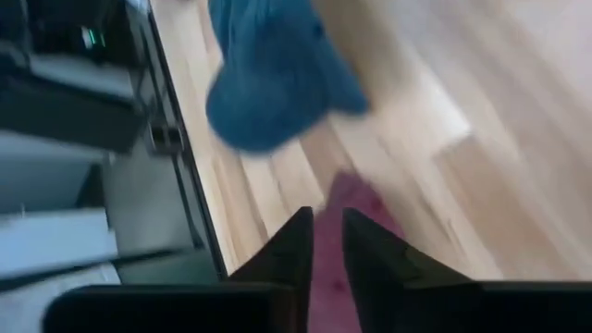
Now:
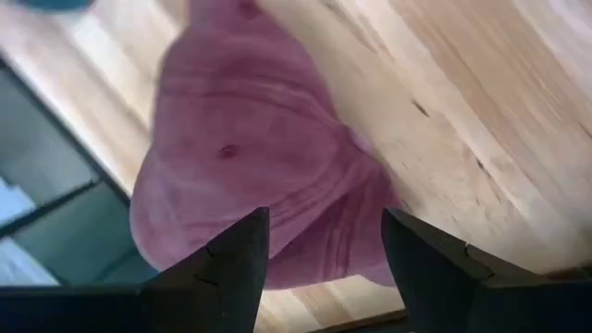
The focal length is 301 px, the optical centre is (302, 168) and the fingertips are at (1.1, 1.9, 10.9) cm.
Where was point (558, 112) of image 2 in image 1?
out of view
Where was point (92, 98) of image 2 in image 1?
[238, 205]
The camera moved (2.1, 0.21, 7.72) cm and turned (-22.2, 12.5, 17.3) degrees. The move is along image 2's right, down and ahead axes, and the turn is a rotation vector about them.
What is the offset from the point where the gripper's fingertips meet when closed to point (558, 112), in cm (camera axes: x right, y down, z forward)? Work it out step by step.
Match in image 1: out of view, so can't triangulate
Estimated depth ≈ 11.1 cm
Right of the camera ≈ 9.6 cm
Down from the camera ≈ -2.1 cm
Offset = (right, down, depth) - fingertips = (9.6, -2.1, 11.1) - (1.1, 1.9, 10.9) = (8.5, -4.0, 0.2) cm
Between the fingers? no
